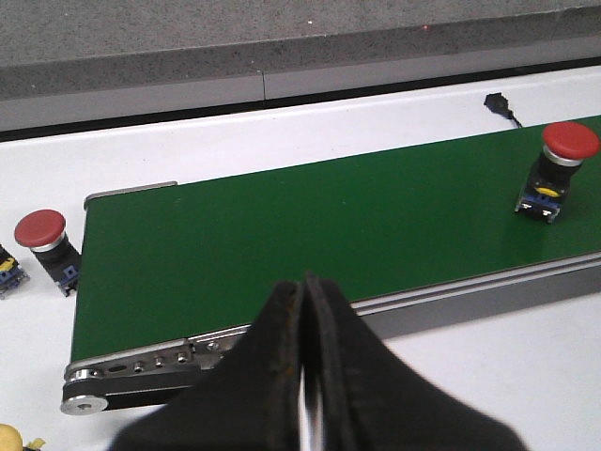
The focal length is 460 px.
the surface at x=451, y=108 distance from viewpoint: 59 centimeters
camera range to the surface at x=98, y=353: 31 centimeters
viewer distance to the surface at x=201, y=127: 57 centimeters
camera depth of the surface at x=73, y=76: 52 centimeters
